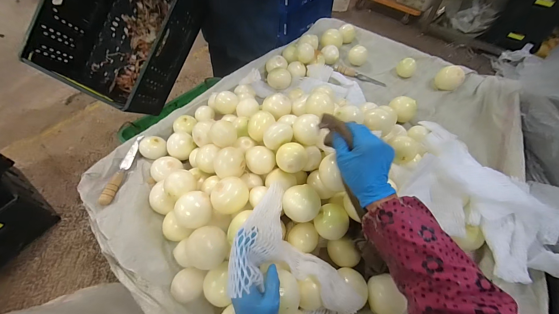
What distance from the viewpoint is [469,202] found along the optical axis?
1.705ft

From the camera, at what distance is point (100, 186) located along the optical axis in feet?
1.926

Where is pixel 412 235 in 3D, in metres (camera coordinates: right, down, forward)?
(0.181, 0.106, 0.324)

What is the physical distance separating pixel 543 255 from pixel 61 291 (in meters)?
1.912

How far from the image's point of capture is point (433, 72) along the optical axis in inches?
36.32

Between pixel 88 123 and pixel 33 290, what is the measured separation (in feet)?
3.910

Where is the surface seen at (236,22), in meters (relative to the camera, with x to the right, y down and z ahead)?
(-0.186, -0.585, 1.038)

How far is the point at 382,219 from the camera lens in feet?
1.133

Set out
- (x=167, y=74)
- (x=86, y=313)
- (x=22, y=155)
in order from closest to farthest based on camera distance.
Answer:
(x=86, y=313) → (x=167, y=74) → (x=22, y=155)

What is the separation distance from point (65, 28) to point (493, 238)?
1.516m

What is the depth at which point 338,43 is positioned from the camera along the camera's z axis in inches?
38.30

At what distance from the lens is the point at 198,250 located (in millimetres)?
459

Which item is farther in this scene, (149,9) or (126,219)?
(149,9)

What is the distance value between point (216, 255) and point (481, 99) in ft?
3.197

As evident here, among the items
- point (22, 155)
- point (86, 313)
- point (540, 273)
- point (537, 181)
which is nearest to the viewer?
point (540, 273)

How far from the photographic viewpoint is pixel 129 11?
111.0cm

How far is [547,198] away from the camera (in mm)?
609

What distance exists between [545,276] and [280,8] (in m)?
1.985

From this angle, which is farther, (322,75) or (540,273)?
(322,75)

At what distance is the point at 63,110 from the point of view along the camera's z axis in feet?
6.466

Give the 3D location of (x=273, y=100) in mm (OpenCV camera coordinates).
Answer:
(-18, -158, 671)

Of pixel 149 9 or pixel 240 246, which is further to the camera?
pixel 149 9

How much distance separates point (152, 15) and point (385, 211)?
1.307 metres
